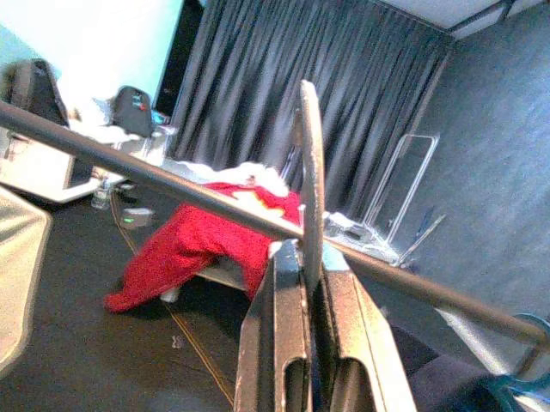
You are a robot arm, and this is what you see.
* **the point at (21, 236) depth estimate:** 39 cm
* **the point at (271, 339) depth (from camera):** 7 cm
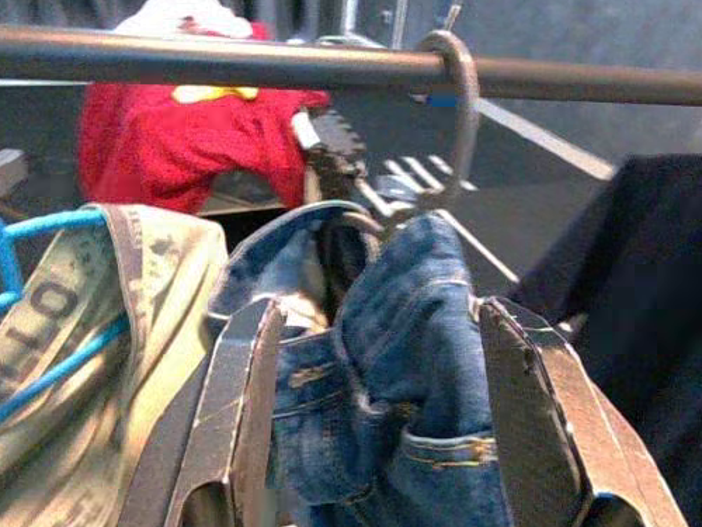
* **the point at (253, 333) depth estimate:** 9 cm
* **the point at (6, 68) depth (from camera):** 19 cm
